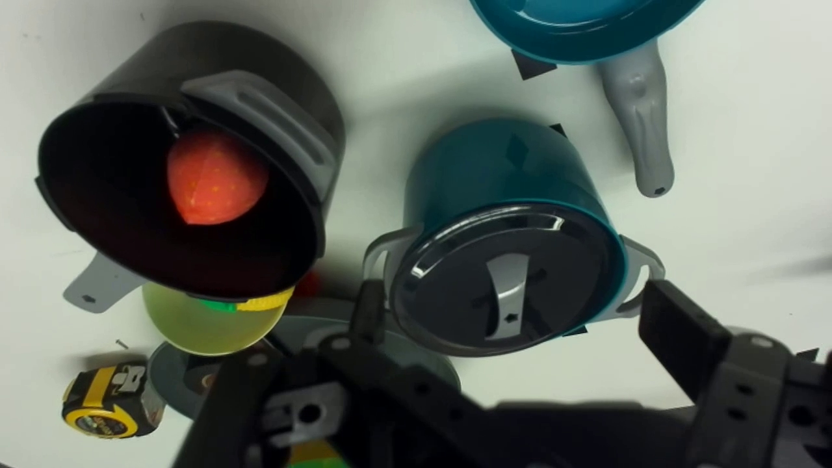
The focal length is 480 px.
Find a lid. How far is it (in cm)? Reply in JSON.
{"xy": [512, 277], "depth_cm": 21.5}
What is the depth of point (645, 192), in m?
0.269
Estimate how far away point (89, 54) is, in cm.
23.9
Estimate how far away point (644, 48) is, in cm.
21.2
